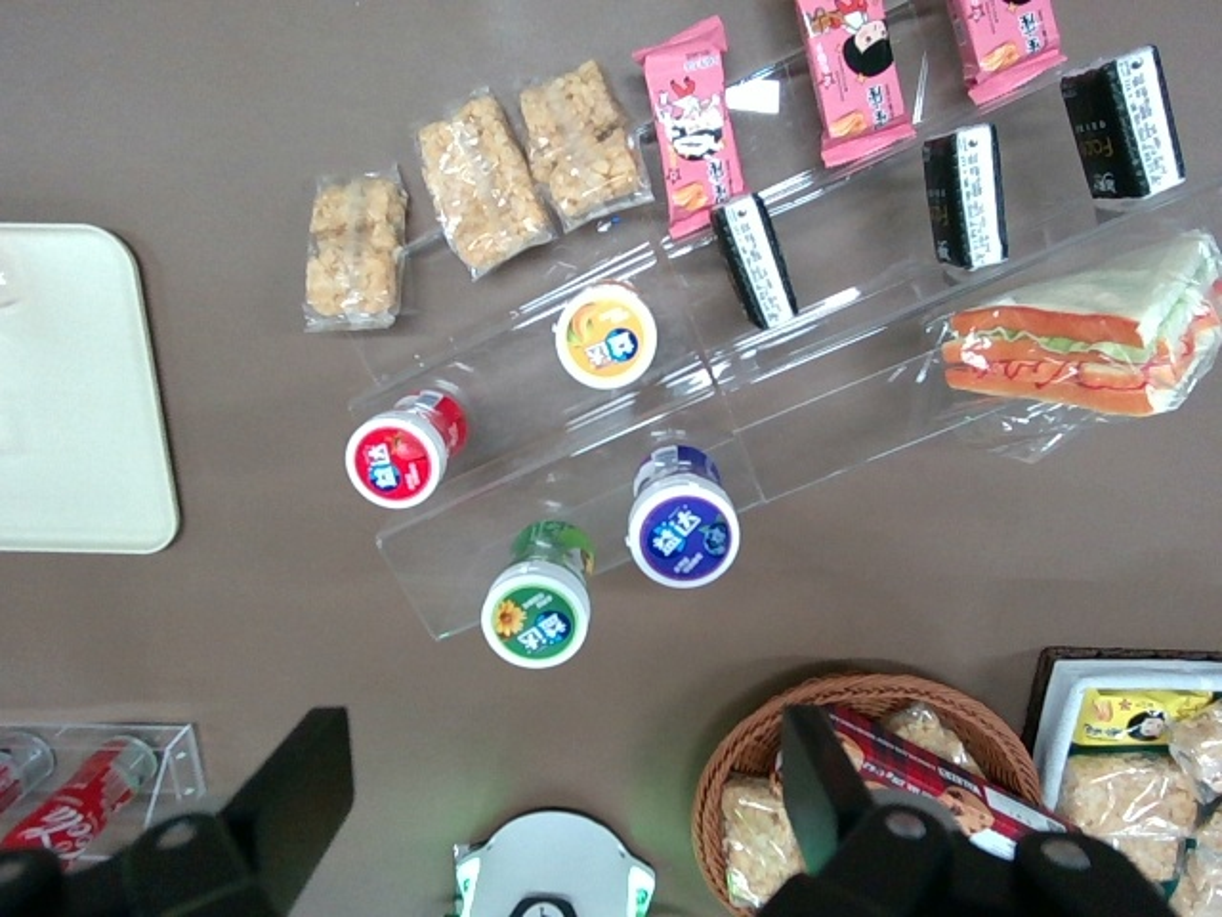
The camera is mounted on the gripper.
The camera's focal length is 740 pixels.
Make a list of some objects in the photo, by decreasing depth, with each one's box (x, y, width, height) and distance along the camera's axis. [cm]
clear plastic tray: [0, 722, 206, 145]; 68.4 cm
brown wicker basket: [691, 674, 350, 241]; 63.0 cm
bagged cracker: [722, 776, 82, 131]; 62.7 cm
bagged cracker: [882, 703, 101, 73]; 60.8 cm
white tray: [0, 224, 179, 330]; 60.8 cm
yellow snack package: [1073, 690, 141, 59]; 60.0 cm
bagged cracker: [1056, 751, 141, 132]; 59.9 cm
red soda can: [0, 737, 157, 127]; 59.0 cm
clear plastic tray: [351, 0, 856, 638]; 57.2 cm
red snack box: [825, 707, 250, 153]; 56.4 cm
bagged cracker: [304, 166, 105, 165]; 50.9 cm
bagged cracker: [416, 92, 140, 187]; 50.4 cm
bagged cracker: [519, 61, 134, 170]; 49.0 cm
pink snack package: [634, 15, 113, 224]; 45.4 cm
pink snack package: [796, 0, 119, 168]; 45.3 cm
pink snack package: [947, 0, 118, 105]; 44.9 cm
wrapped sandwich: [941, 231, 281, 185]; 31.1 cm

